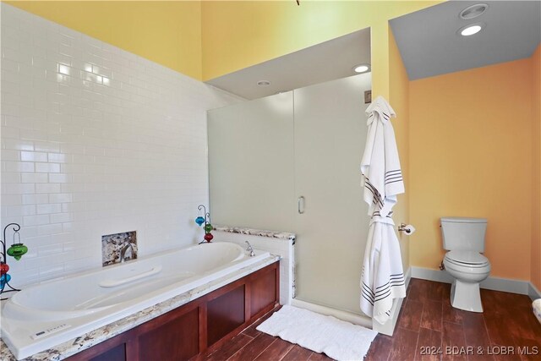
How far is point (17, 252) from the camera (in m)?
1.646
